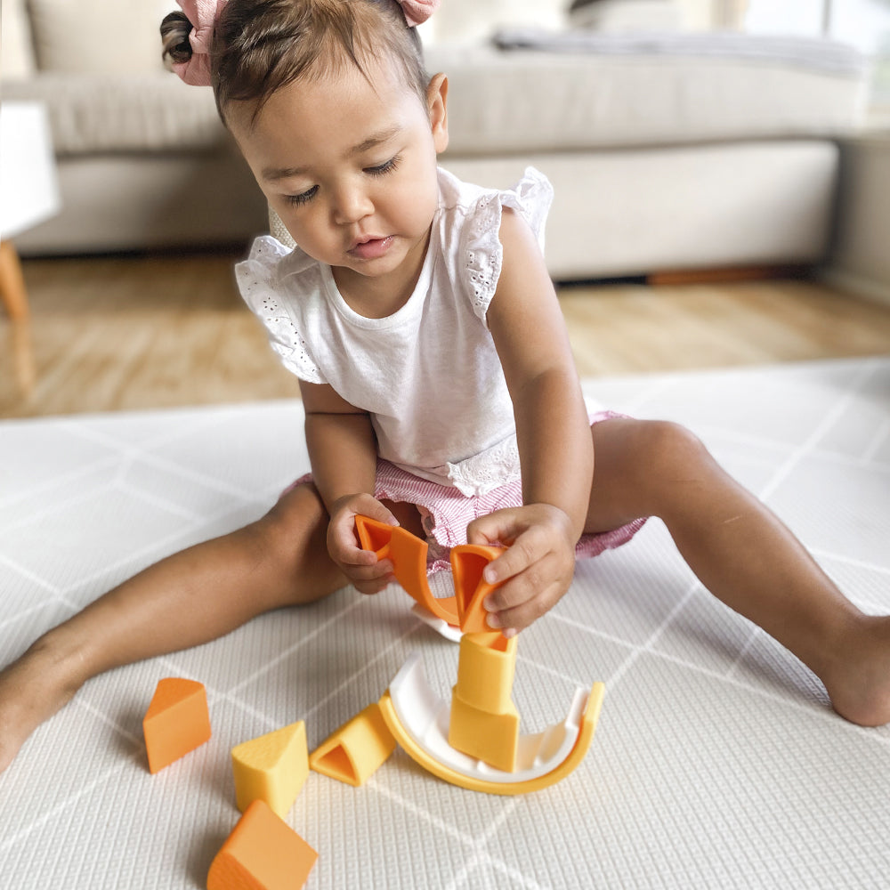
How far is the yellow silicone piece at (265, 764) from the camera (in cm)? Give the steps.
Opposite edges: (284, 727), (283, 819)
Actual span ~ 5.1 cm
Span in the image = sqrt((284 - 283)**2 + (819 - 727)**2) = 92 px
Focal length ~ 850 px
Distance = focal length * actual span / span in the image = 850 * 5.1 / 92 = 47.1 cm
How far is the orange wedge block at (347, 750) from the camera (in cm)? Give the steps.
Opposite edges: (310, 767), (380, 711)
Actual span ~ 5.4 cm
Span in the image = sqrt((380 - 310)**2 + (767 - 711)**2) = 90 px
Distance = focal length * actual span / span in the image = 850 * 5.4 / 90 = 51.0 cm
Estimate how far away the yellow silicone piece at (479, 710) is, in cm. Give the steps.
Opposite edges: (499, 632), (488, 765)
Actual span ~ 7.6 cm
Span in the image = sqrt((499 - 488)**2 + (765 - 632)**2) = 133 px
Distance = focal length * actual span / span in the image = 850 * 7.6 / 133 = 48.6 cm
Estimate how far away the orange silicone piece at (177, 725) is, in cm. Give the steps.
Opposite edges: (164, 678), (164, 768)
Actual span ~ 5.5 cm
Span in the image = 768 - 678 = 90 px
Distance = focal length * actual span / span in the image = 850 * 5.5 / 90 = 51.9 cm
